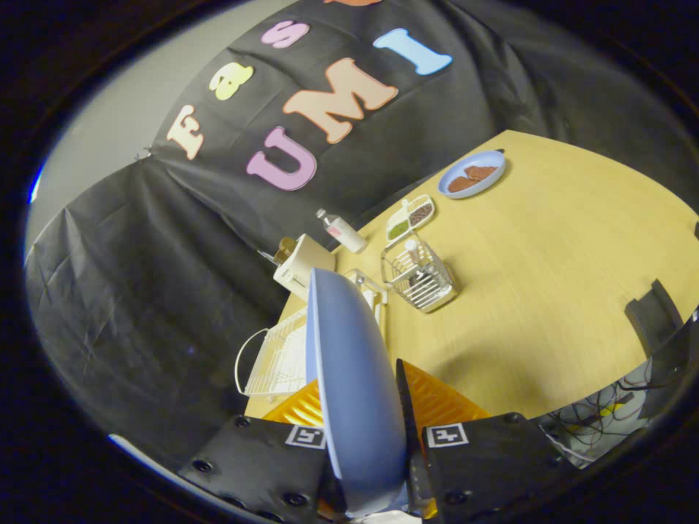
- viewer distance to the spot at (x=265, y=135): 0.816 m.
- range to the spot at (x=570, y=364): 0.145 m.
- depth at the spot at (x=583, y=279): 0.190 m.
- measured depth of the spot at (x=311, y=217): 1.072 m.
